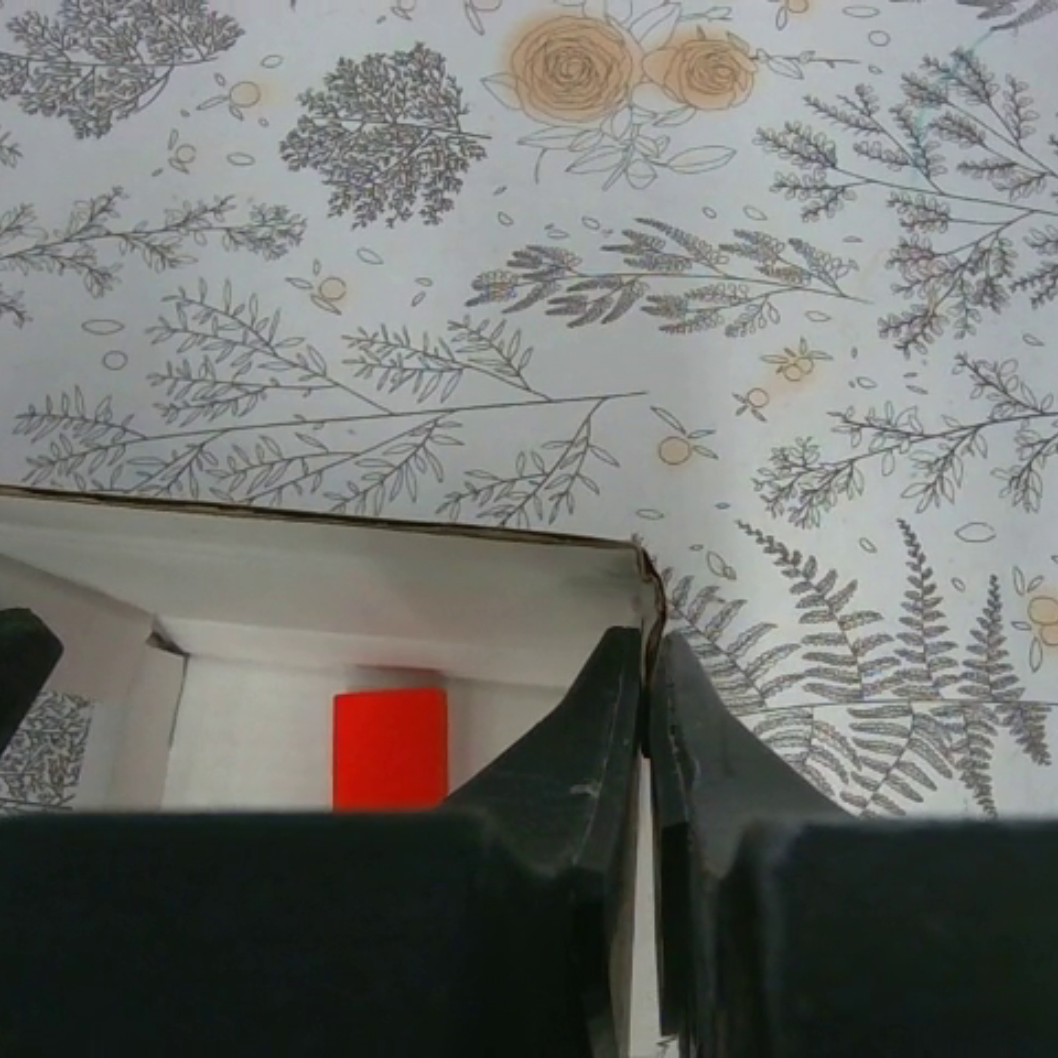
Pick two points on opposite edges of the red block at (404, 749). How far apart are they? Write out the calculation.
Physical span: about 2.7 cm
Opposite edges: (331, 749), (446, 749)
Span in the image = 446 - 331 = 115 px
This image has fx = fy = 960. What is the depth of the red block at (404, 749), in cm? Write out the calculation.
Distance = focal length * physical span / span in the image = 960 * 2.7 / 115 = 22.5 cm
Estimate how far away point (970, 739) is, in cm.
24.1
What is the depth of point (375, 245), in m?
0.27
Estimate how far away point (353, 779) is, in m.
0.23
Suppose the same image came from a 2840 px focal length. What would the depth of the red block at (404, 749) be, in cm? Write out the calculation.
Distance = focal length * physical span / span in the image = 2840 * 2.7 / 115 = 66.7 cm
